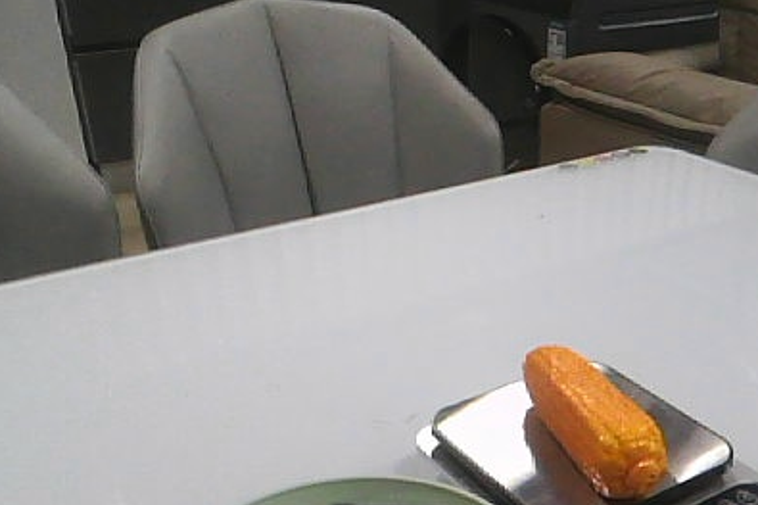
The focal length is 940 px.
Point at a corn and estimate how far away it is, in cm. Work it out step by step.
Position in the image: (611, 436)
Edge pixels: (562, 445), (624, 394)
Size in the image = sqrt((624 - 562)^2 + (445 - 394)^2) = 80 px
Physical size: about 4.4 cm
Distance from the camera = focal length * physical size / size in the image = 940 * 4.4 / 80 = 51.7 cm
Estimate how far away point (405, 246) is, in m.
0.90
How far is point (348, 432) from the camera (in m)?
0.62
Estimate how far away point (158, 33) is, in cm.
116.5
